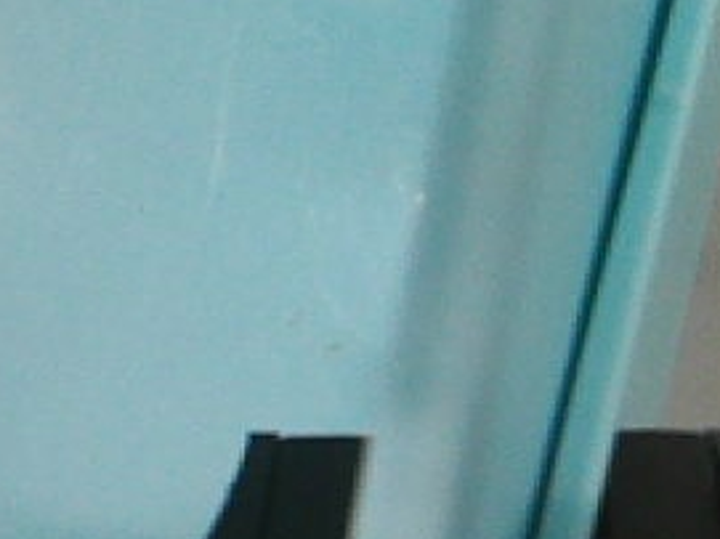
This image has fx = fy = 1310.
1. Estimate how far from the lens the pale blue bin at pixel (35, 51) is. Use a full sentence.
From the lens, the pale blue bin at pixel (35, 51) is about 195mm away.
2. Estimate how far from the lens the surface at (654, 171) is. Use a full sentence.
From the lens, the surface at (654, 171) is about 105mm away.
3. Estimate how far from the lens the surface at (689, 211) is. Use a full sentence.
From the lens, the surface at (689, 211) is about 121mm away.
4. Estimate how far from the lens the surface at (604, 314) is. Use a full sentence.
From the lens, the surface at (604, 314) is about 102mm away.
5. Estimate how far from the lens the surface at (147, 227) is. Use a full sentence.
From the lens, the surface at (147, 227) is about 193mm away.
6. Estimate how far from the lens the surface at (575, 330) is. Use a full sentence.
From the lens, the surface at (575, 330) is about 100mm away.
